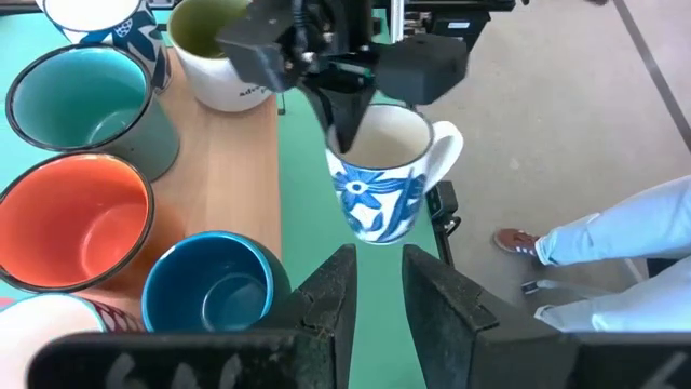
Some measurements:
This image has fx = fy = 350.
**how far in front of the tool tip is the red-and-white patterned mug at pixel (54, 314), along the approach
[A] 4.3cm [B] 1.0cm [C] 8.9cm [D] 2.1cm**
C

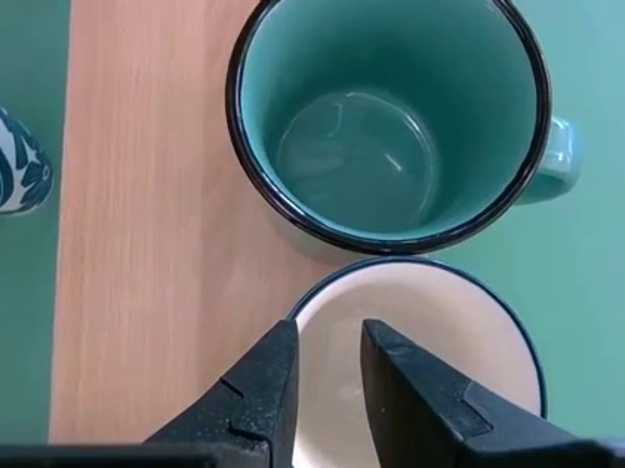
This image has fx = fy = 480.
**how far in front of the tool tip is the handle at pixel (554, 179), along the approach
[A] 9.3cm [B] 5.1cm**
A

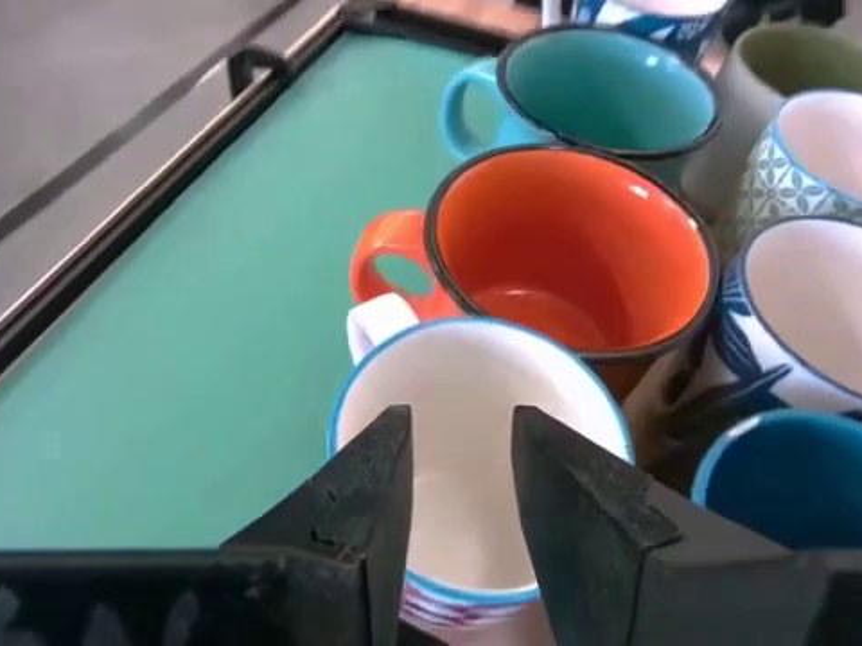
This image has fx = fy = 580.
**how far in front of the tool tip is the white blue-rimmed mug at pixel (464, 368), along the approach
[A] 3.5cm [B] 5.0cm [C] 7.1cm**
C

